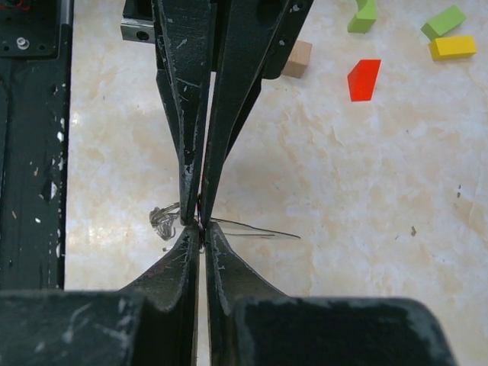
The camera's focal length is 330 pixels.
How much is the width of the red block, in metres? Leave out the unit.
0.032
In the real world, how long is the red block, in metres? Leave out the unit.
0.048
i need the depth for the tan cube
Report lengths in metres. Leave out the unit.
0.377
